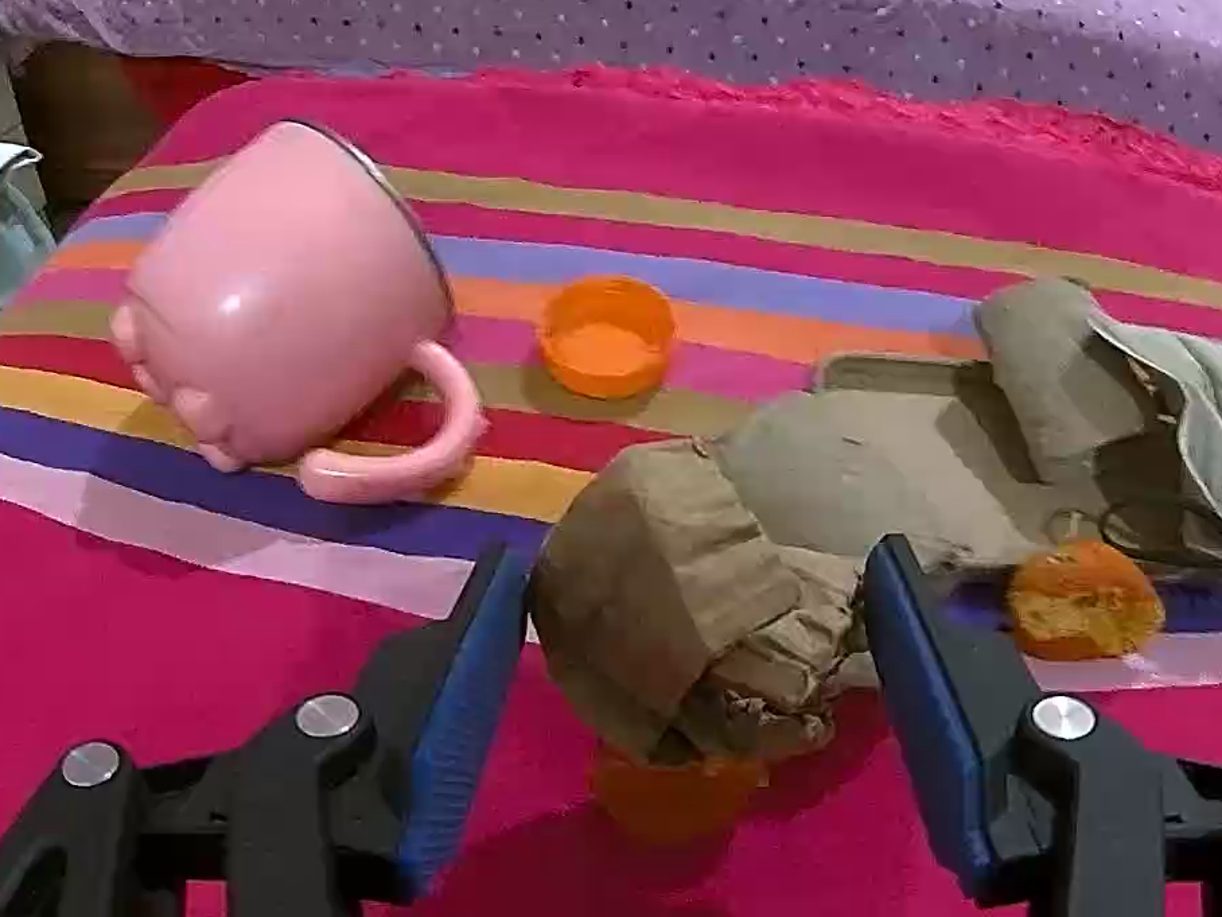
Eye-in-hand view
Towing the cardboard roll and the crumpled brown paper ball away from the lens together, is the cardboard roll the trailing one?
no

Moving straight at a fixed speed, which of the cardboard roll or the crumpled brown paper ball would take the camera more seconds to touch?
the cardboard roll

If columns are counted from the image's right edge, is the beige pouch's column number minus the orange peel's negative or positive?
negative

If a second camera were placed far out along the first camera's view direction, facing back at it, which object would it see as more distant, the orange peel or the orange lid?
the orange peel

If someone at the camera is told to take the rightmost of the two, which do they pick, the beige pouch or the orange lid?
the beige pouch

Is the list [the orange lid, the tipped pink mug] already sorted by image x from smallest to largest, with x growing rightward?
no

